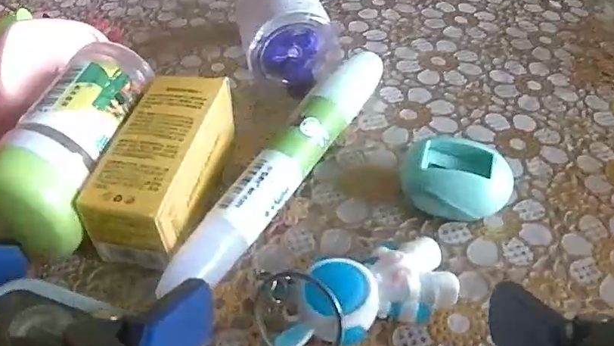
If we moved the yellow box located at x=149, y=185 instead of the camera, which way sideways would it need to go to be horizontally centred in the photo?
Answer: right
Is the yellow box located at x=149, y=185 narrower than a width of 5.6 cm?
Answer: yep
